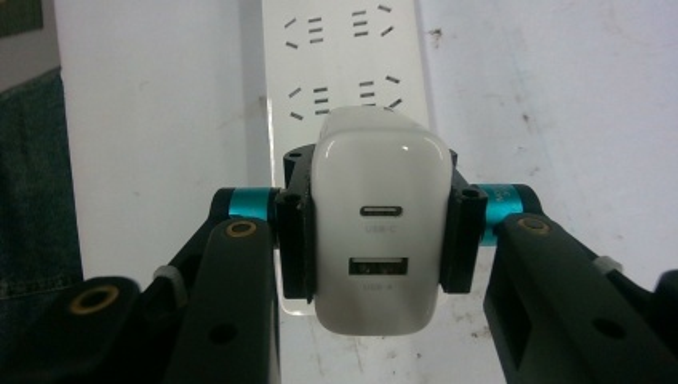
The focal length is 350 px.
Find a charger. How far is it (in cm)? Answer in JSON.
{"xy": [376, 232], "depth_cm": 8.4}
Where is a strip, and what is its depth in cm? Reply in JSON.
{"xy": [339, 55], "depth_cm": 19.2}
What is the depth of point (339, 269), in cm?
8.7
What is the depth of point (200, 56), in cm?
23.6
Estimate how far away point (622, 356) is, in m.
0.04
